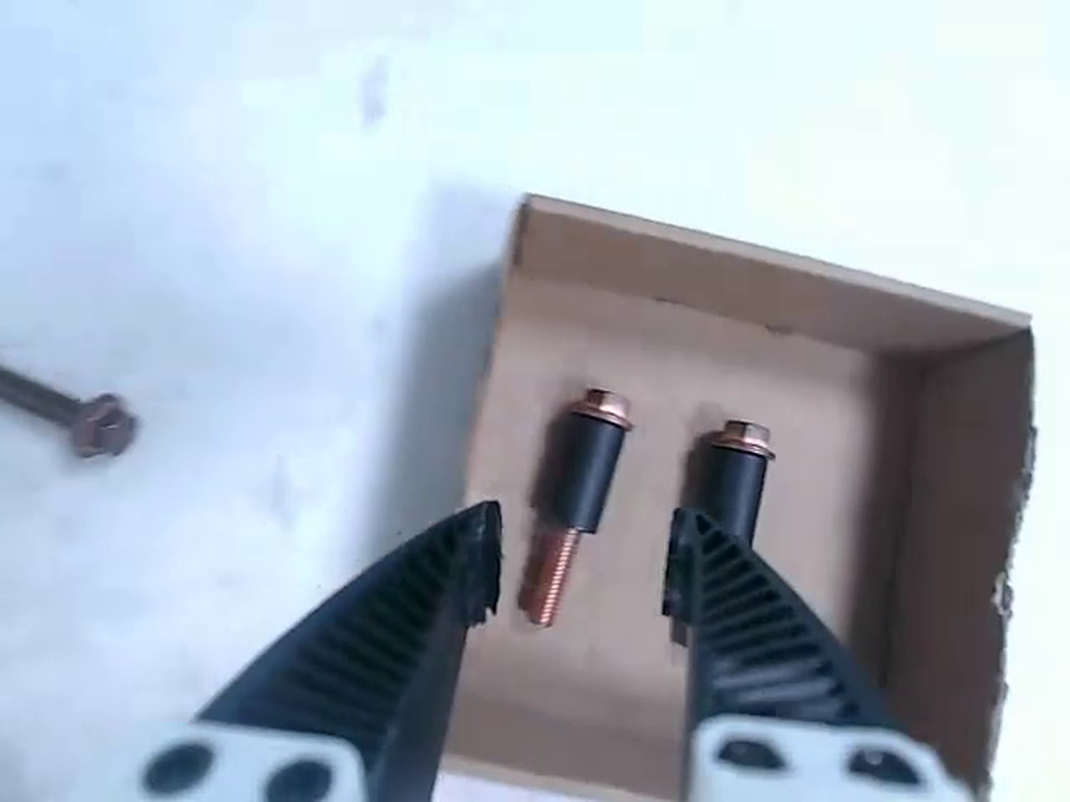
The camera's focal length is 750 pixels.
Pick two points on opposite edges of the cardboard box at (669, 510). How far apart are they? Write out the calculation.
True size ≈ 15.3 cm
Edge pixels: (468, 485), (1009, 554)
Size in the image = √((1009 - 468)² + (554 - 485)²) = 545 px
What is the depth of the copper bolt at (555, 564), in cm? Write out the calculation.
True size ≈ 2.9 cm
Edge pixels: (540, 626), (564, 530)
Size in the image = √((564 - 540)² + (626 - 530)²) = 99 px
Distance from the camera = focal length × true size / size in the image = 750 × 2.9 / 99 = 22.0 cm
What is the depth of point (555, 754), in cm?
19.9
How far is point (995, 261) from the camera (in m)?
0.259
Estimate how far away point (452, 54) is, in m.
0.243
